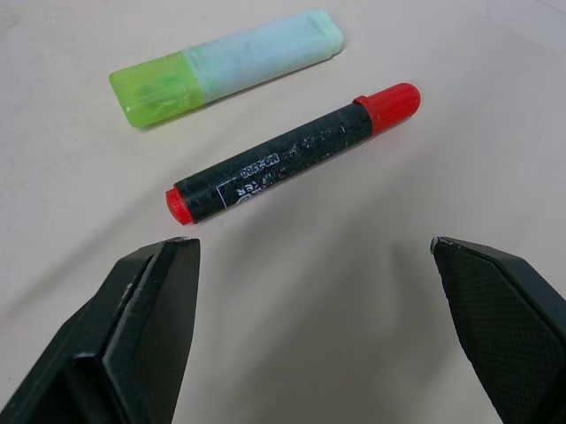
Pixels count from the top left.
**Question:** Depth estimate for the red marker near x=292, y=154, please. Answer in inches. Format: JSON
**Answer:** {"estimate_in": 5.5}

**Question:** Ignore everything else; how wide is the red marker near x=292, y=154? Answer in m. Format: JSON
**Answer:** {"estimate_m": 0.018}

